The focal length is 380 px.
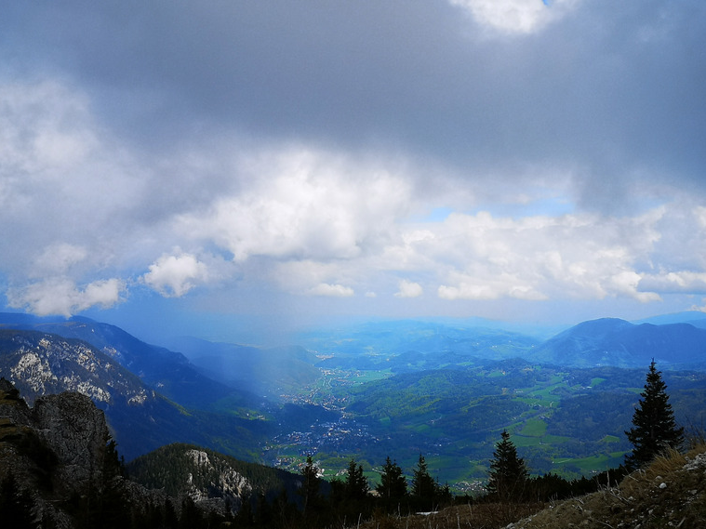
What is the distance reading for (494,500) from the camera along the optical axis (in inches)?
943

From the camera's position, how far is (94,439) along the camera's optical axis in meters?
83.1

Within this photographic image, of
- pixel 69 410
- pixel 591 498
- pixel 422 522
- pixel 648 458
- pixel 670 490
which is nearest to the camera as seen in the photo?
pixel 670 490

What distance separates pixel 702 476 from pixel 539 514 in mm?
4236

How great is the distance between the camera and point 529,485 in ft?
100

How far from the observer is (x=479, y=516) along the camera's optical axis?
54.8ft

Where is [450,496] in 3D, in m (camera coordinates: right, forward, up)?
(12.29, 47.08, -28.37)

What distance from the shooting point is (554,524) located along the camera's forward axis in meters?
9.45

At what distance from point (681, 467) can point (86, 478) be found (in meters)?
87.5

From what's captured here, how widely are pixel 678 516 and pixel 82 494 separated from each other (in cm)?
7804

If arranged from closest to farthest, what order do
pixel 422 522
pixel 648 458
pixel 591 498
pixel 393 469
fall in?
pixel 591 498 < pixel 422 522 < pixel 648 458 < pixel 393 469

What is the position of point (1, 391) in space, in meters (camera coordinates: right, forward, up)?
(-69.41, 80.78, -25.06)

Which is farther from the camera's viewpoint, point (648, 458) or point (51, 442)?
point (51, 442)

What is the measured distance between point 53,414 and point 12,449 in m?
23.6

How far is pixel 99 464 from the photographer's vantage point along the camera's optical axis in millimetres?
71551

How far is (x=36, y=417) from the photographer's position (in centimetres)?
7934

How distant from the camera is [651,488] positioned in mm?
9135

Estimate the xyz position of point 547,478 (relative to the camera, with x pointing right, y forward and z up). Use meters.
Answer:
(22.81, 43.79, -24.65)

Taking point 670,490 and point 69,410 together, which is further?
point 69,410

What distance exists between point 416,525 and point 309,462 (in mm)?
61742

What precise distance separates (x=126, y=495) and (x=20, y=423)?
83.3 feet

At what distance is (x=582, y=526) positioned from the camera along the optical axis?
28.8 ft

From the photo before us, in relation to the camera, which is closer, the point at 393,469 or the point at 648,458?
the point at 648,458
